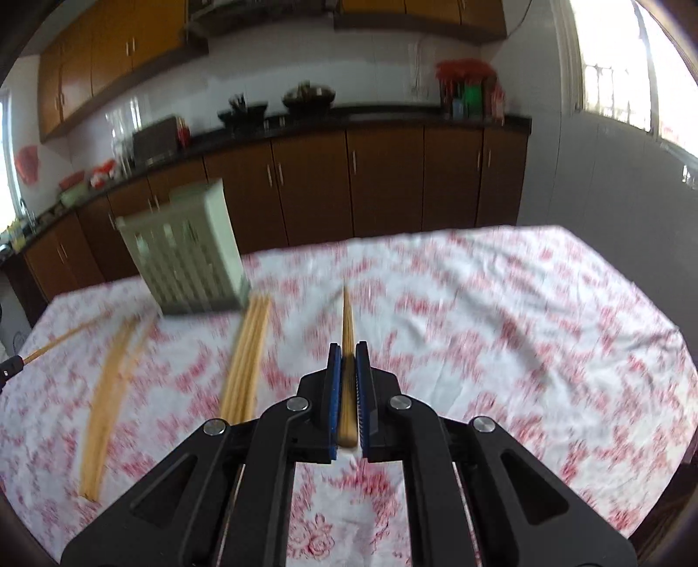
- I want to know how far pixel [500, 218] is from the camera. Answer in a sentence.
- Measured from the camera, pixel [500, 218] is 1.57 m away.
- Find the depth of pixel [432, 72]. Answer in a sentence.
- The camera is separated from pixel [432, 72] by 1.43 m.
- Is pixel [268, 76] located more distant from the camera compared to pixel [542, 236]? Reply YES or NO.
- YES.
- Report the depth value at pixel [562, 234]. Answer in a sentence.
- Pixel [562, 234] lies at roughly 0.43 m from the camera.
